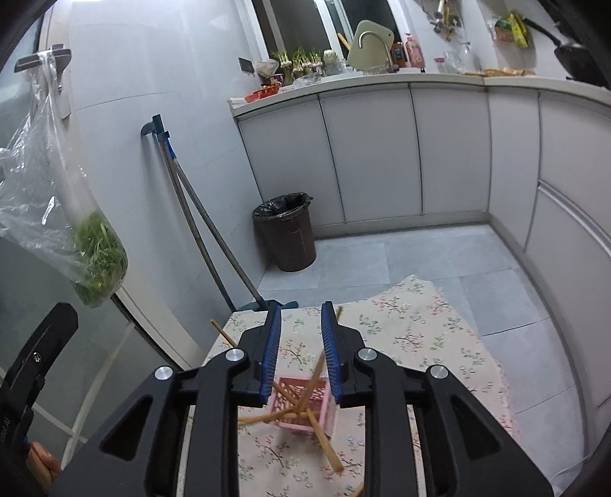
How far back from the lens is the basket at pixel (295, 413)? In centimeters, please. 25.6
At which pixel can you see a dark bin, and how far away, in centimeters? (286, 233), 98.8 cm
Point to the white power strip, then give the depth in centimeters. No white power strip visible
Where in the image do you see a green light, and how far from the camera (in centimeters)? Not visible
